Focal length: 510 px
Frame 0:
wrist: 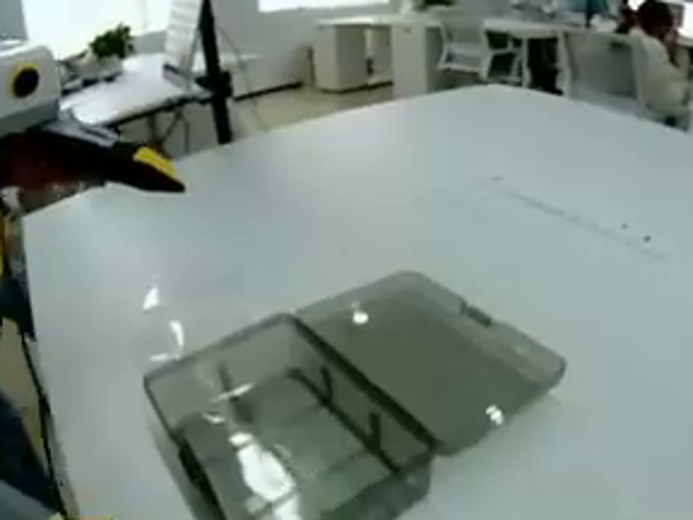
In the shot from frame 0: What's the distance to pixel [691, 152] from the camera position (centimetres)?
Approx. 78.2 centimeters

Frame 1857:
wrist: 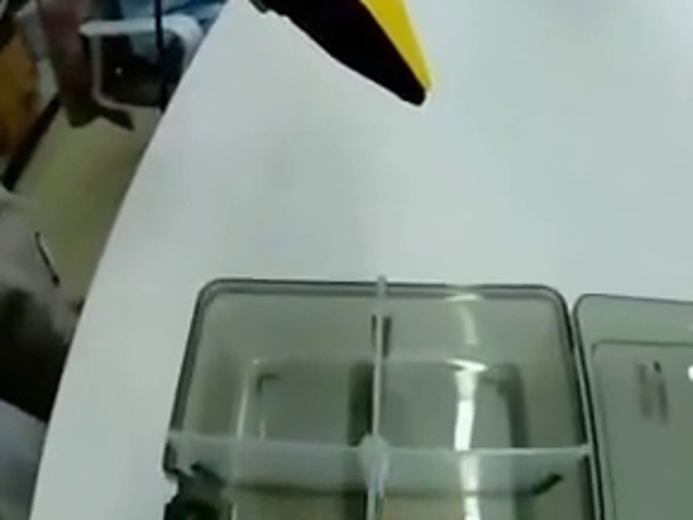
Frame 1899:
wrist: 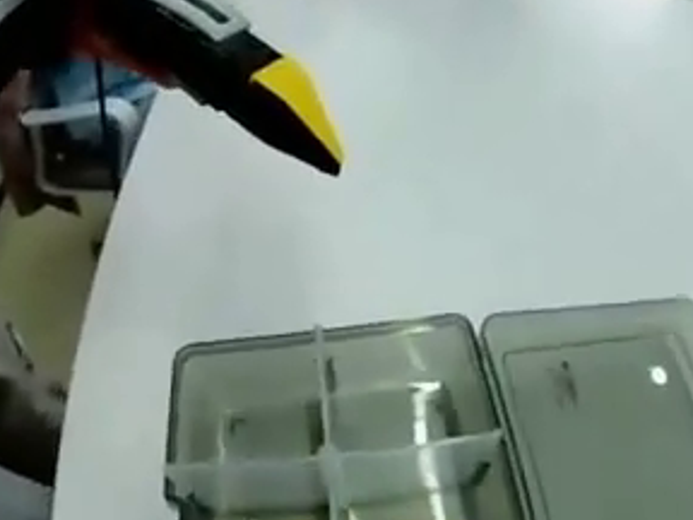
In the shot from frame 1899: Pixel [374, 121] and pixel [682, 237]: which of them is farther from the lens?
Pixel [374, 121]

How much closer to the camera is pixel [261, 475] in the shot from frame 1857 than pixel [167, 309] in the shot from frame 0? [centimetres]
31.5 centimeters

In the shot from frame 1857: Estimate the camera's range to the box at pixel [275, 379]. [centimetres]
Approx. 18.4 centimeters

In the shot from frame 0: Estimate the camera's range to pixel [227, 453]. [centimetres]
Approx. 30.3 centimeters

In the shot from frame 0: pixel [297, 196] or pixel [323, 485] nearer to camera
Pixel [323, 485]

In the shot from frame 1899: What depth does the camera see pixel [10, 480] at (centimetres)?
Approx. 18.1 centimeters

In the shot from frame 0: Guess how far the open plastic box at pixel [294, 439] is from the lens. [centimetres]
Approx. 31.1 centimeters

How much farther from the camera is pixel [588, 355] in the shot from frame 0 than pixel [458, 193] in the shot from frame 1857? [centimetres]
11.7 centimeters

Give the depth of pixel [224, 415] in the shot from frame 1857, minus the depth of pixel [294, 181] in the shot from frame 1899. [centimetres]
-15.9 centimeters

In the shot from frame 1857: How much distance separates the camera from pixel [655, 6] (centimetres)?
Approx. 39.0 centimeters

